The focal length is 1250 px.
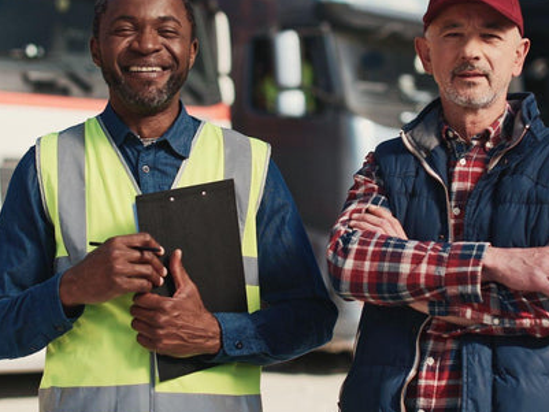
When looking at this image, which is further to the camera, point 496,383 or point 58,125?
point 58,125

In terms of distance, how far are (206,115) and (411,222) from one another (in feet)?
17.8

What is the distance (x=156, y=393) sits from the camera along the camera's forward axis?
7.68 feet

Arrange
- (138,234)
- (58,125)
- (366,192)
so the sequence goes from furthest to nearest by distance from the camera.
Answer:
(58,125), (366,192), (138,234)

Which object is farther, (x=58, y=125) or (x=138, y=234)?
(x=58, y=125)

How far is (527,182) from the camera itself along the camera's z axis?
7.96ft

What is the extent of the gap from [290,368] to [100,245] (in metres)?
7.36

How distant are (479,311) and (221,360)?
50 centimetres

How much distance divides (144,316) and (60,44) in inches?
212

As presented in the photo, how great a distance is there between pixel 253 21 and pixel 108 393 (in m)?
7.03

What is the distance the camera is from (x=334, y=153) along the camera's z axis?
869cm

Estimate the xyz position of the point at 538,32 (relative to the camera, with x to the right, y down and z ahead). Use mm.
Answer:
(2247, -1478, 10613)

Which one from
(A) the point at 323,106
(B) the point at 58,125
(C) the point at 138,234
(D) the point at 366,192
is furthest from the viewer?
(A) the point at 323,106

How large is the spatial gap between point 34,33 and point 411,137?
508 cm

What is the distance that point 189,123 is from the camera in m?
2.50

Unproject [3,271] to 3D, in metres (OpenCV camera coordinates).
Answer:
(-0.51, 0.12, 2.35)

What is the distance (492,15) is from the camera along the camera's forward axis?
250 centimetres

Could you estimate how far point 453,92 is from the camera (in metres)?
2.51

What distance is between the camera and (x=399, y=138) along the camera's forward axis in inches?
103

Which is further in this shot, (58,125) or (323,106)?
(323,106)

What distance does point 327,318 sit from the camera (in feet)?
8.14

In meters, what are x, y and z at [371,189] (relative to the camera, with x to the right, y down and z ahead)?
(0.20, -0.03, 2.63)

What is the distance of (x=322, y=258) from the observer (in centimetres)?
869
